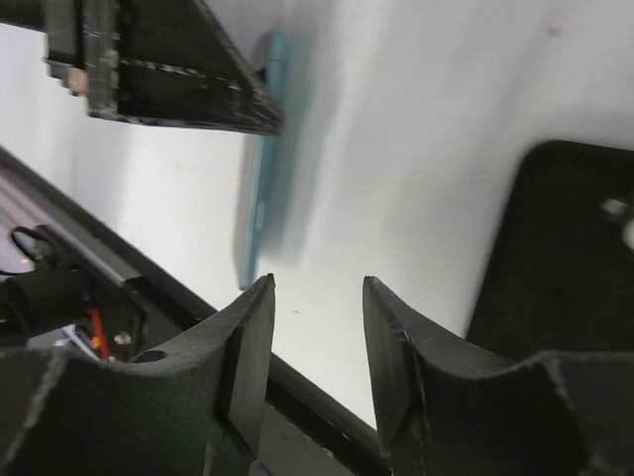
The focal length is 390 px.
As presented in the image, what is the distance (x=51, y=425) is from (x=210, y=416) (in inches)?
1.44

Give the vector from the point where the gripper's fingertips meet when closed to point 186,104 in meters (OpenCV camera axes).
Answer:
(-0.060, -0.079, 0.026)

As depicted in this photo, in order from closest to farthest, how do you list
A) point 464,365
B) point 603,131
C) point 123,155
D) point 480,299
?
point 464,365, point 603,131, point 480,299, point 123,155

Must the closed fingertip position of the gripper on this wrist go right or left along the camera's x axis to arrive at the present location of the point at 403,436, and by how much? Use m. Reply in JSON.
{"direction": "right", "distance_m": 0.018}

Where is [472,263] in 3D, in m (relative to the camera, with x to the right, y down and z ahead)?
(0.081, 0.012, 0.208)

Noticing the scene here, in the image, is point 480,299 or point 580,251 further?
point 480,299

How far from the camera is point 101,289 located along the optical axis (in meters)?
0.395

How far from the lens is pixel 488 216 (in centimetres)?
20.0

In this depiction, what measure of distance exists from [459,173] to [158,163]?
0.248m

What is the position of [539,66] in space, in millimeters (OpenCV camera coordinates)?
(101, -80, 178)

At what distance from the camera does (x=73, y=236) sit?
41.6cm

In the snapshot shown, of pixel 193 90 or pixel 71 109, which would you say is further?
pixel 71 109

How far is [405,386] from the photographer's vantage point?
7.6cm

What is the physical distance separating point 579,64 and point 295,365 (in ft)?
0.808

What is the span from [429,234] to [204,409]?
0.581ft

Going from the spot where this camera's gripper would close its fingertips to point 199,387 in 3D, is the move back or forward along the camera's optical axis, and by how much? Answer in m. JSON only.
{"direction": "back", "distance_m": 0.089}

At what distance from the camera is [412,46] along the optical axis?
0.675 ft

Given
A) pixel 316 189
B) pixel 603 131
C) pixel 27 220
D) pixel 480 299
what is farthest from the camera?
pixel 27 220

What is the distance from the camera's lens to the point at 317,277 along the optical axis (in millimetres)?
263

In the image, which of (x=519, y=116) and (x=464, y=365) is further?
(x=519, y=116)

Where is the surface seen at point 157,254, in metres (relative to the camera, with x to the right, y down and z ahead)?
(-0.150, 0.013, 0.353)

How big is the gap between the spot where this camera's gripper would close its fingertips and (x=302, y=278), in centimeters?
12.2

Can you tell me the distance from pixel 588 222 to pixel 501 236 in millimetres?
37

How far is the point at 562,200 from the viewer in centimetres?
17.7

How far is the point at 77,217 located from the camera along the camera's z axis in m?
0.424

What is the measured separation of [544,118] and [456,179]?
4.9 cm

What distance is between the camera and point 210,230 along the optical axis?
31.0 centimetres
